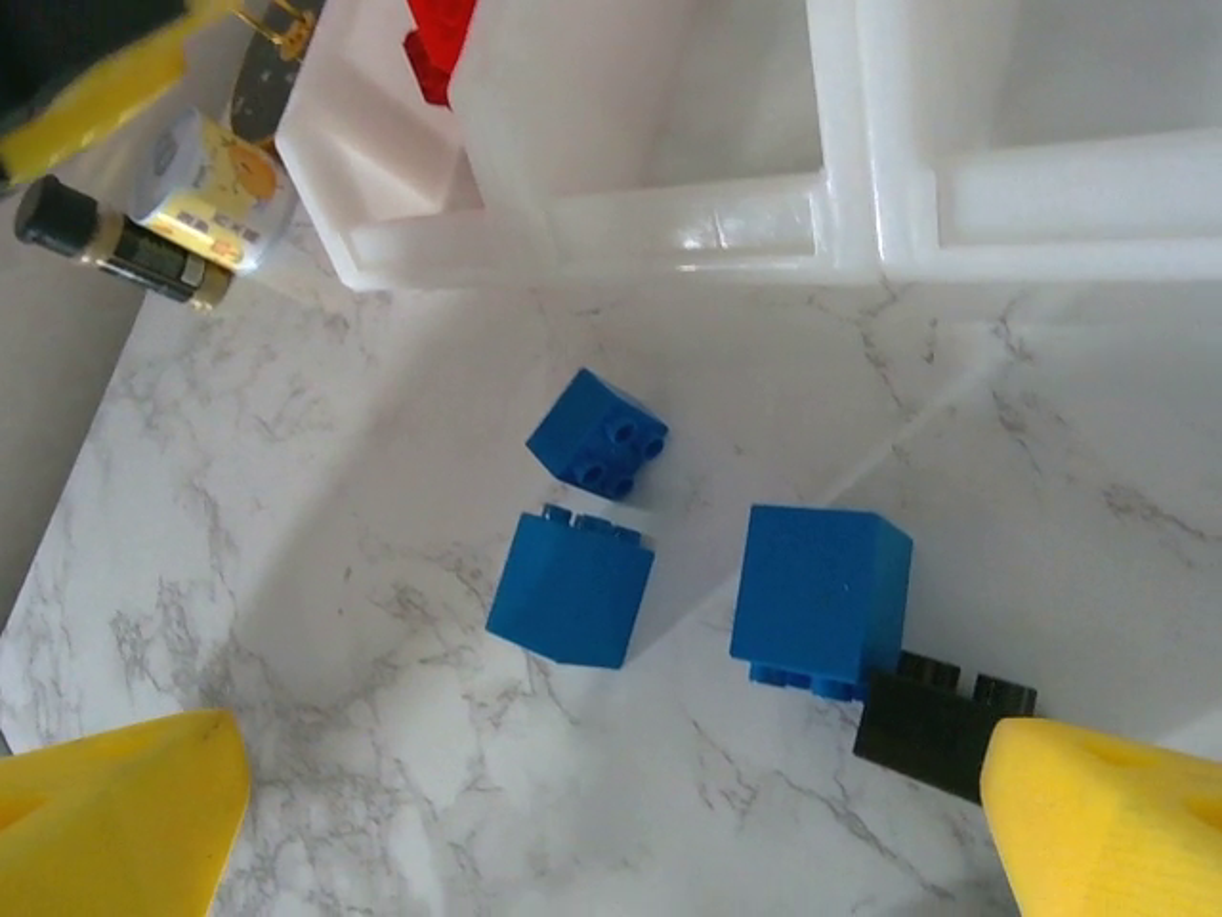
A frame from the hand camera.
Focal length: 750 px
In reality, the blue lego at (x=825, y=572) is 4.1 centimetres wide.
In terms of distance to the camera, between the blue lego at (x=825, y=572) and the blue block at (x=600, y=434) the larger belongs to the blue block.
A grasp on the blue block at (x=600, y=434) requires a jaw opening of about 3.4 centimetres.
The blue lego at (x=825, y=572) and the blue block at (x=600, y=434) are 8.3 centimetres apart.
